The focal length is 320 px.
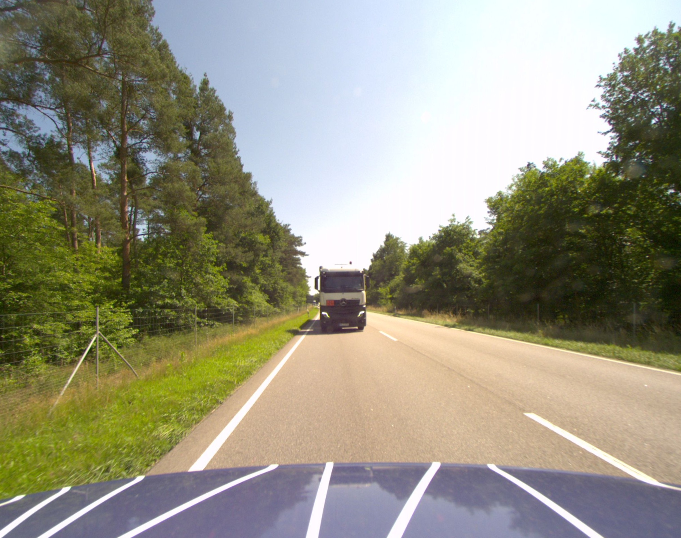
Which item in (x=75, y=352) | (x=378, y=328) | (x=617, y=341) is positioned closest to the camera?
(x=617, y=341)

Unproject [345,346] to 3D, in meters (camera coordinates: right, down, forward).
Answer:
(0.17, 2.94, 11.61)

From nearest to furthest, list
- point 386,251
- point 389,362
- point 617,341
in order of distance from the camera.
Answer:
point 389,362
point 617,341
point 386,251

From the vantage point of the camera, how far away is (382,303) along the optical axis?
6872 centimetres

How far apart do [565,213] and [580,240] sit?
3.76 m

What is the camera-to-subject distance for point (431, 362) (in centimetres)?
813

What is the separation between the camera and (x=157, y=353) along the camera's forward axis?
12518 millimetres

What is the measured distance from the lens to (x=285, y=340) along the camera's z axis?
43.0 feet

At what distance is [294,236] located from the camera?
73477 millimetres

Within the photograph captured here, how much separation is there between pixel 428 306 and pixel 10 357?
3076 centimetres

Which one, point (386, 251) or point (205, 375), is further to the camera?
point (386, 251)

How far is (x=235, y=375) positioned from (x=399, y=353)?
5.19m

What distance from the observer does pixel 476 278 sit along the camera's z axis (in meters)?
30.7

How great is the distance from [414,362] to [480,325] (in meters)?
12.7

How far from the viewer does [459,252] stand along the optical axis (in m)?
33.9

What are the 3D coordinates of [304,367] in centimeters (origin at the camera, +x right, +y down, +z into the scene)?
(-97, 260, 800)

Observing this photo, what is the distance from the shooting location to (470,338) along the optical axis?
13061 millimetres

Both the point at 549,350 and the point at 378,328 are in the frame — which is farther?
the point at 378,328

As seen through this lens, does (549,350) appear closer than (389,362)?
No

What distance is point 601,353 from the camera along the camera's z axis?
27.9 feet

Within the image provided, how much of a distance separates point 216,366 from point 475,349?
7.96m

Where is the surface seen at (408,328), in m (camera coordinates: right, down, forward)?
(4.03, 3.59, 18.75)

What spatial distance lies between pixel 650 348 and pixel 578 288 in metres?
11.6
